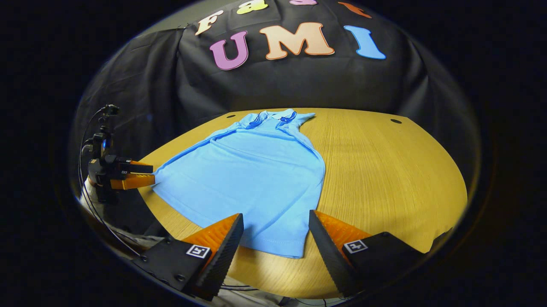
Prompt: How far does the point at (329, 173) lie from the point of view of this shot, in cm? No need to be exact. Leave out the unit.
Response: 22

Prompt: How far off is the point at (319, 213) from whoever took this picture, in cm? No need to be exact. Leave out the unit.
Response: 13

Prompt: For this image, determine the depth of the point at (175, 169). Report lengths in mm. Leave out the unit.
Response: 292

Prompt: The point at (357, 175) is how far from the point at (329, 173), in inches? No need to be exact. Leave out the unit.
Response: 2

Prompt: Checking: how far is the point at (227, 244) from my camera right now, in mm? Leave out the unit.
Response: 83

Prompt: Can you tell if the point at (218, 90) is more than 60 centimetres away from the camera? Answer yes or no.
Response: yes

